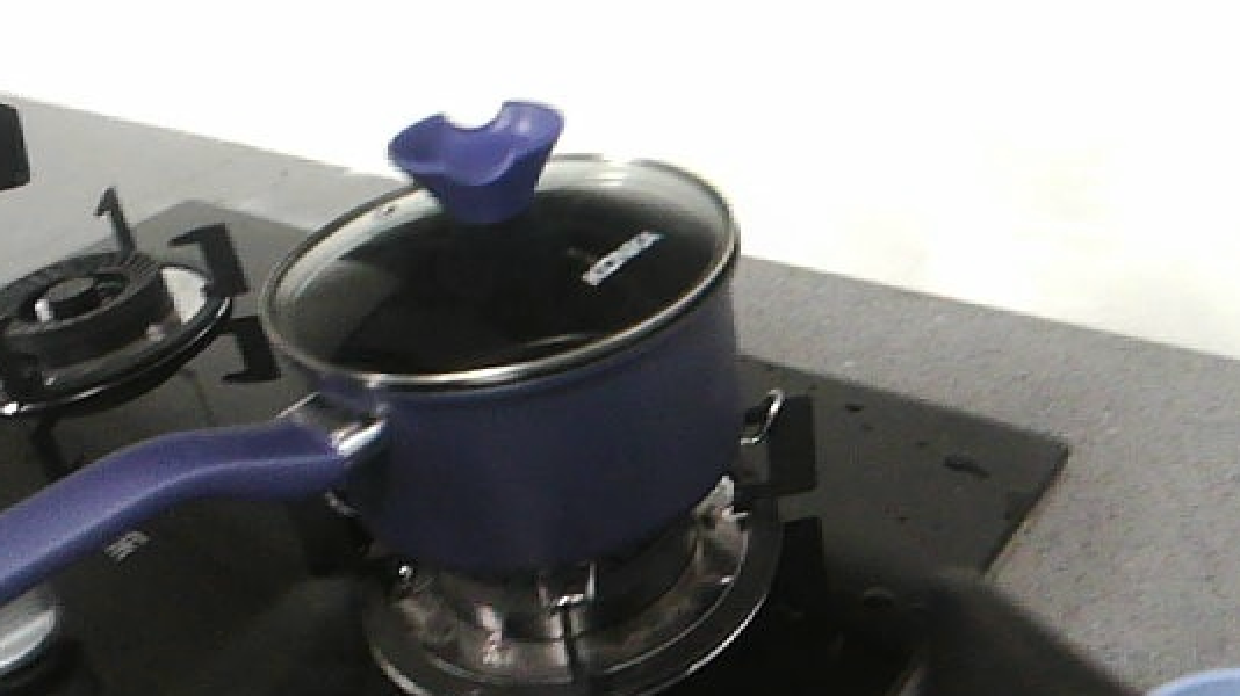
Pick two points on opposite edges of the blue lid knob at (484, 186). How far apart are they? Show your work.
Real span ~ 3.4 cm
Edges: (473, 128), (491, 223)
Span in pixels = sqrt((491 - 473)**2 + (223 - 128)**2) = 97 px
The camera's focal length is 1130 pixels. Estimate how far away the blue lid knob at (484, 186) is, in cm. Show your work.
Distance = focal length * real span / span in pixels = 1130 * 3.4 / 97 = 39.6 cm
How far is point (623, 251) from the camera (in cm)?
38.7
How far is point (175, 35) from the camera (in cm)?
103.7
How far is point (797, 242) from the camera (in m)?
0.685
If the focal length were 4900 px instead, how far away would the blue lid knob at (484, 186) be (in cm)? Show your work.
Distance = focal length * real span / span in pixels = 4900 * 3.4 / 97 = 171.8 cm
